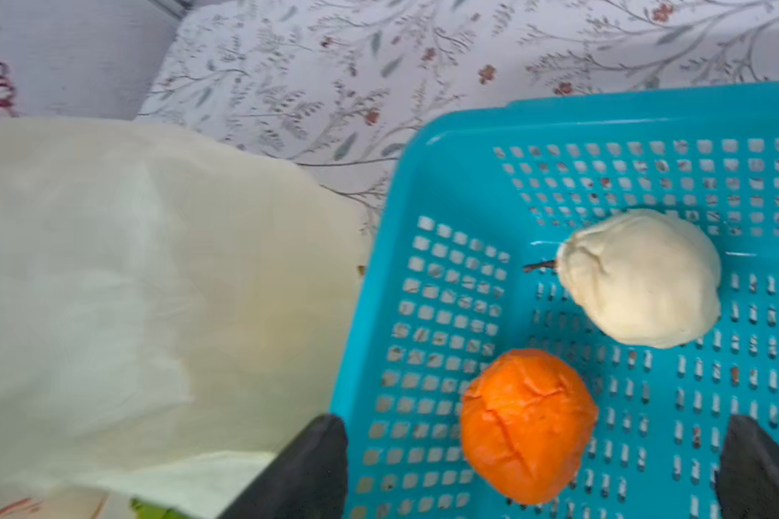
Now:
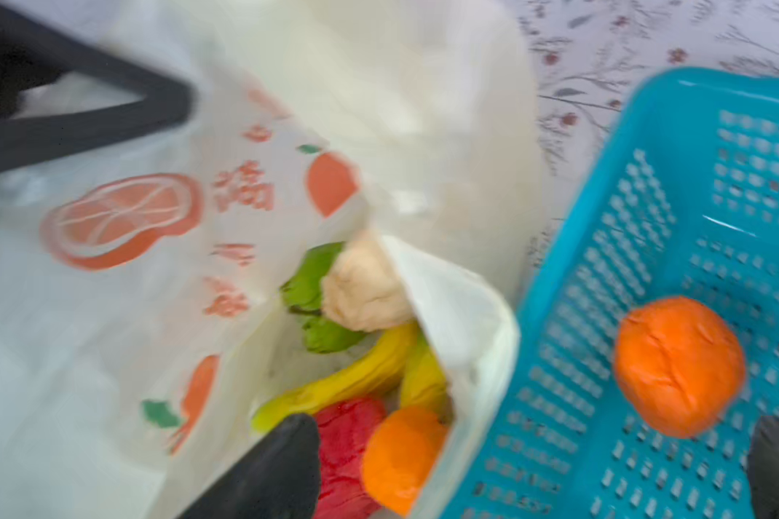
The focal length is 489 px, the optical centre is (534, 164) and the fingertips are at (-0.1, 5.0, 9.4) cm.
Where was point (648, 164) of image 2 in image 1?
[442, 225]
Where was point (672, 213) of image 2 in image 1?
[501, 252]
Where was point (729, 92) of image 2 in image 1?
[485, 131]
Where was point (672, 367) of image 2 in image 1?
[510, 437]
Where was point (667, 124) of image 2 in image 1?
[445, 181]
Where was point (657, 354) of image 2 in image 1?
[495, 429]
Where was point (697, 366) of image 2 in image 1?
[532, 428]
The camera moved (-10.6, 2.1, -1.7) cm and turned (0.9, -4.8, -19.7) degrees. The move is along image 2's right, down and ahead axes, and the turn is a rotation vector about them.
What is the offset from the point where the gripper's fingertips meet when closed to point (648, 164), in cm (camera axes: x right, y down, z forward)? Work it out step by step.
Match in image 1: (442, 225)
Lens distortion: small
Corrected for the turn = (442, 225) rotated by (-0.9, 4.8, 19.7) degrees = (467, 205)
Parallax in x = 467 - 648 = -181 px
Pixels from centre = 467 - 534 = -67 px
Depth = (focal length * move right - pixels from centre * move ahead) / parallax = (489 * (-10.6) - (-67) * (-1.7)) / (-181) = (-5183.4 - 113.9) / (-181) = -5297.3 / (-181) = 29.3 cm
Right of the camera = (x - centre x) * depth / focal length = (648 - 534) * 29.3 / 489 = 6.8 cm
Down from the camera = (y - centre y) * depth / focal length = (164 - 164) * 29.3 / 489 = 0.0 cm
From the fingertips = (right, down, depth) - fingertips = (6.8, 0.0, 29.3) - (-0.1, 5.0, 9.4) = (6.9, -5.0, 19.9) cm
Would the fingertips close on that exact spot? no
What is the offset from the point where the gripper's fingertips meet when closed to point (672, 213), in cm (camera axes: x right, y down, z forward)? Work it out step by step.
Match in image 1: (501, 252)
Lens distortion: small
Corrected for the turn = (501, 252) rotated by (-0.9, 4.8, 19.7) degrees = (512, 250)
Parallax in x = 512 - 672 = -160 px
Pixels from centre = 512 - 534 = -22 px
Depth = (focal length * move right - pixels from centre * move ahead) / parallax = (489 * (-10.6) - (-22) * (-1.7)) / (-160) = (-5183.4 - 37.4) / (-160) = -5220.8 / (-160) = 32.6 cm
Right of the camera: about 9.2 cm
Down from the camera: about 3.1 cm
From the fingertips = (right, down, depth) - fingertips = (9.2, 3.1, 32.6) - (-0.1, 5.0, 9.4) = (9.3, -1.9, 23.2) cm
Would the fingertips close on that exact spot? no
